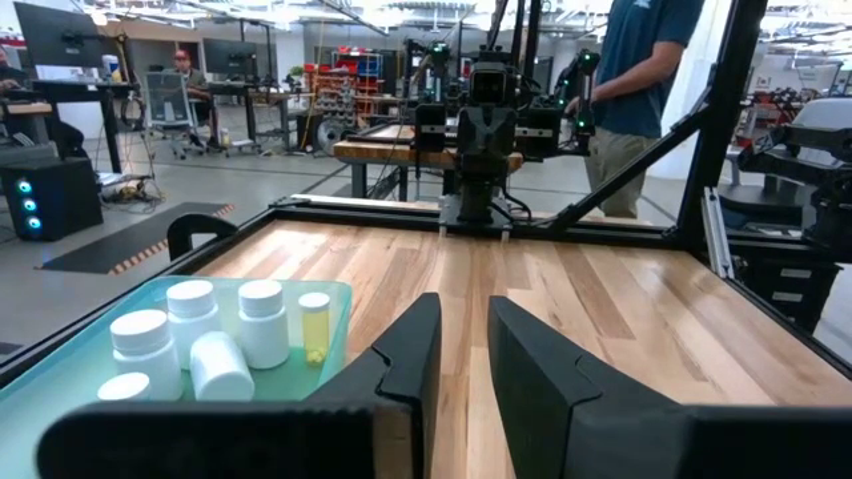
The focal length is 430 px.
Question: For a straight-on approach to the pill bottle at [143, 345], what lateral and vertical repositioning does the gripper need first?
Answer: 21.7 cm to the left, then 11.9 cm down

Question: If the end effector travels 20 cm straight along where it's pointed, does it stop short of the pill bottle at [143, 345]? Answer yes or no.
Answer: no

